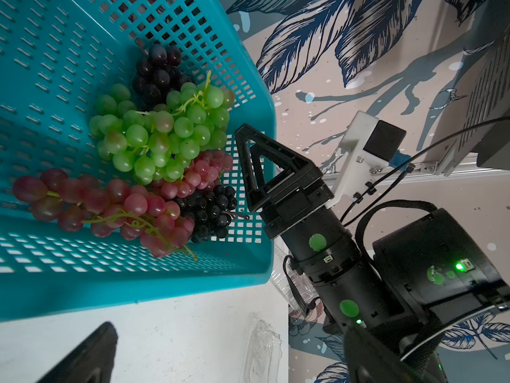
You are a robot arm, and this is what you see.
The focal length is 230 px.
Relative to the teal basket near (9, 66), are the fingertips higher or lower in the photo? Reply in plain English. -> In the photo, the fingertips appear lower than the teal basket near (9, 66).
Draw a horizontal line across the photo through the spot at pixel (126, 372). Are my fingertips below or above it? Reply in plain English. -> In the photo, the fingertips are above the spot at pixel (126, 372).
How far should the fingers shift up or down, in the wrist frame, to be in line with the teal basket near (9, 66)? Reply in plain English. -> To line the gripper up with the teal basket in its own frame, it must move 3.7 inches up.
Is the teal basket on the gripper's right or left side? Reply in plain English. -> To reach the teal basket, the hand has to go left.
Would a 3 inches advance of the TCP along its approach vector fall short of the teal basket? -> Yes
